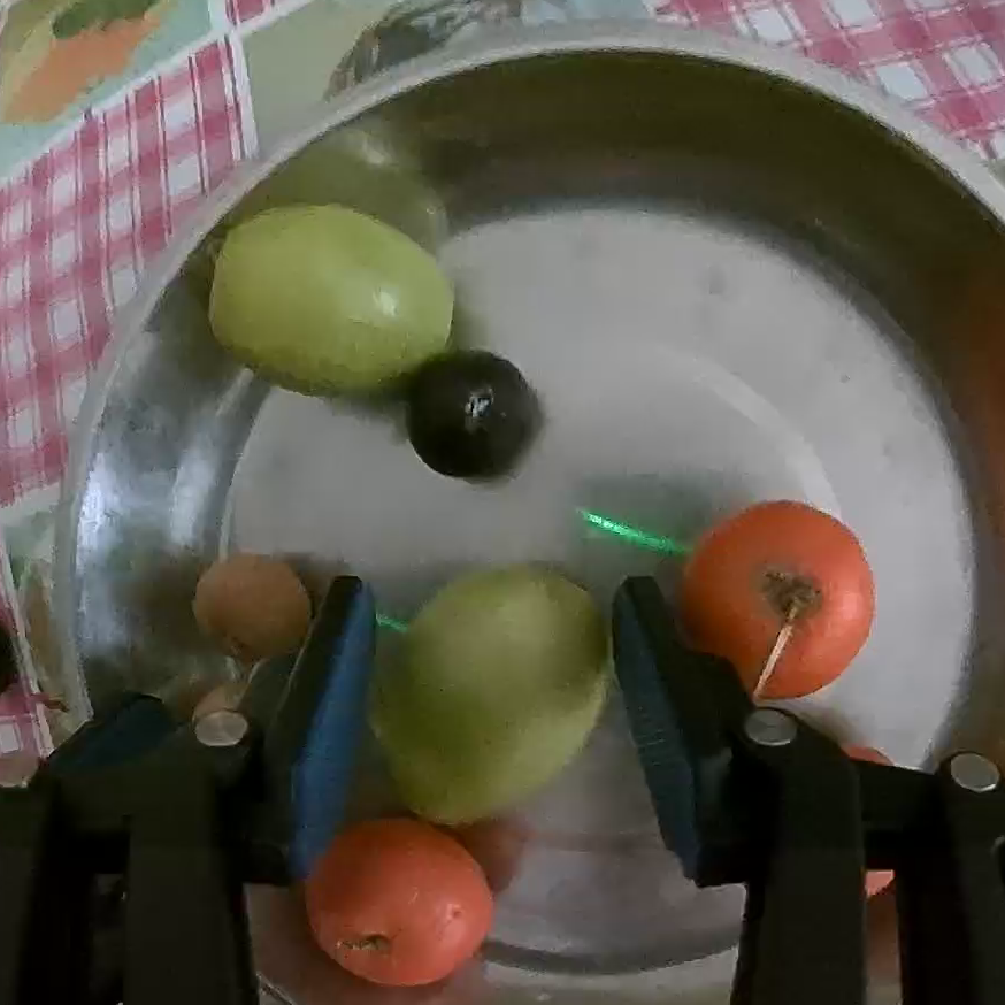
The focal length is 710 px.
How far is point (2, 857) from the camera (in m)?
0.050
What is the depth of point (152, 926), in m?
0.047
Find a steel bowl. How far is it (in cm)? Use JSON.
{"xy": [750, 286], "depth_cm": 14.5}
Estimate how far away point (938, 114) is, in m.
0.141
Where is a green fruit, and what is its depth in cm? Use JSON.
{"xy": [321, 297], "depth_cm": 13.0}
